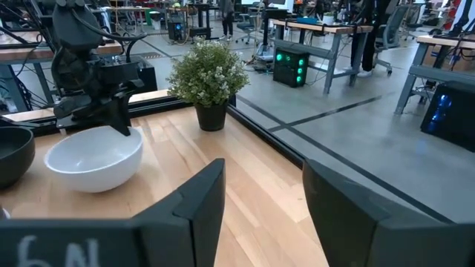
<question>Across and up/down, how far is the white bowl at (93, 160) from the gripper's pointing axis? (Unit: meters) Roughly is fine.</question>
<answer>0.28 left / 0.15 down</answer>
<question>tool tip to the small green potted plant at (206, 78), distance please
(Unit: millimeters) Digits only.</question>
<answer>437</answer>
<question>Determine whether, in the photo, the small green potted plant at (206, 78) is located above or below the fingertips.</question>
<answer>above</answer>
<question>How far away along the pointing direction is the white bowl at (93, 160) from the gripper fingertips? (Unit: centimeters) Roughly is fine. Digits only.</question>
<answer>31</answer>
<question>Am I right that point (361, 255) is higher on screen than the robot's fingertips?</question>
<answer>no</answer>
